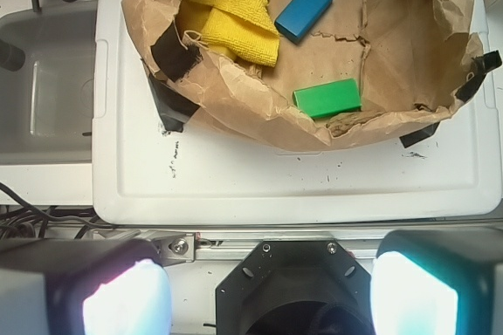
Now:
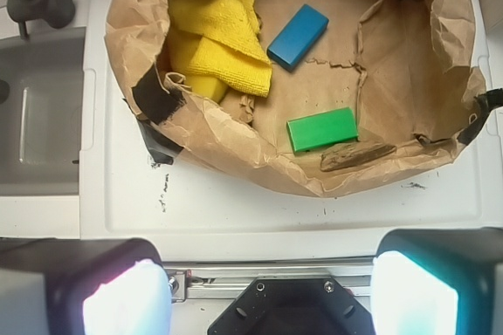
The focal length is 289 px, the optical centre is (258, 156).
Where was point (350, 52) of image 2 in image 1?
[355, 26]
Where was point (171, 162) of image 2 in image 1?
[181, 130]
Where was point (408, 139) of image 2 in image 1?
[409, 109]
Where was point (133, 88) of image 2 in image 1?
[151, 47]
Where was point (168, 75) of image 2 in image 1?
[186, 32]
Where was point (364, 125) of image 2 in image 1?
[367, 96]
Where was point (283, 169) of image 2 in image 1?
[293, 119]
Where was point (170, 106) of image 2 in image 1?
[187, 63]
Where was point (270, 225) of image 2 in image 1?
[275, 191]
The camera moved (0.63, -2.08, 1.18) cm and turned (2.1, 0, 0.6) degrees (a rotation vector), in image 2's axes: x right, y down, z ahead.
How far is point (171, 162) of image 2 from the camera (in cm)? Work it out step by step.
Match in image 1: (181, 130)
Lens distortion: small
Corrected for the turn = (181, 130) rotated by (-2.1, 0, -0.6) degrees = (181, 141)
Parallax in y = 141 − 162 = -21 px
Pixels from centre = 141 − 156 = -15 px
Depth = (focal length × move down − pixels from centre × move ahead) ÷ parallax = (289 × (-2.08) − (-15) × 1.18) ÷ (-21) = (-601.12 − (-17.7)) ÷ (-21) = -583.42 ÷ (-21) = 27.8 cm
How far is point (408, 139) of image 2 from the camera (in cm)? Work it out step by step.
Match in image 1: (409, 109)
Lens distortion: small
Corrected for the turn = (409, 109) rotated by (-2.1, 0, -0.6) degrees = (408, 118)
Parallax in y = 118 − 139 = -21 px
Pixels from centre = 118 − 156 = -38 px
Depth = (focal length × move down − pixels from centre × move ahead) ÷ parallax = (289 × (-2.08) − (-38) × 1.18) ÷ (-21) = (-601.12 − (-44.84)) ÷ (-21) = -556.28 ÷ (-21) = 26.5 cm
